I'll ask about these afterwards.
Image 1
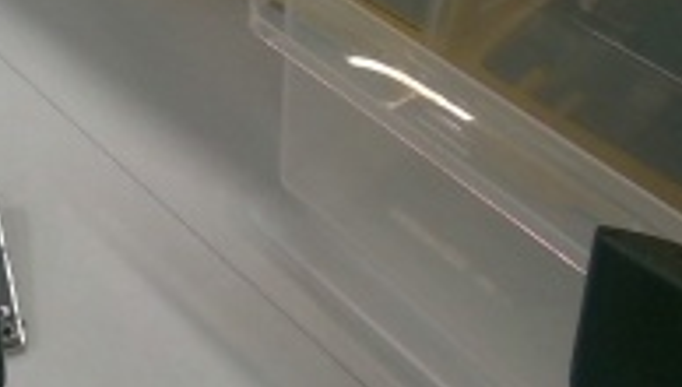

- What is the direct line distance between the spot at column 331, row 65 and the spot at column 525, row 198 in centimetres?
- 5 centimeters.
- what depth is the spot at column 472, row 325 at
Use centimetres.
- 21 centimeters.
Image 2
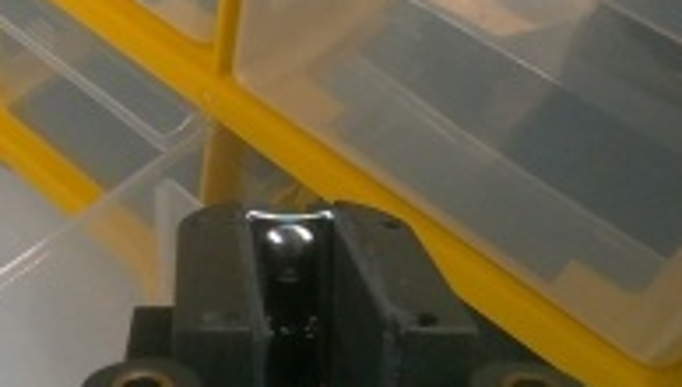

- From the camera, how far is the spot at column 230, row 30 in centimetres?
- 18 centimeters.
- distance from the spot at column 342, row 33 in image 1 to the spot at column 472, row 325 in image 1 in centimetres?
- 9 centimeters.
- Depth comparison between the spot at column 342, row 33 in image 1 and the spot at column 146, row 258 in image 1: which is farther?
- The spot at column 146, row 258 in image 1.
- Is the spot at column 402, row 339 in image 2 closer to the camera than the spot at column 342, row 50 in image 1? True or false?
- True.
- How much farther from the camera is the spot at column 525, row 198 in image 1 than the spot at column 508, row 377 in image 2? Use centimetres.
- 8 centimeters.
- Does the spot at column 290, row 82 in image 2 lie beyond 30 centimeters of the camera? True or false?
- False.
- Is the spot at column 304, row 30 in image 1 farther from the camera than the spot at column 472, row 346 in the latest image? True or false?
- True.
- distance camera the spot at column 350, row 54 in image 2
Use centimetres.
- 16 centimeters.
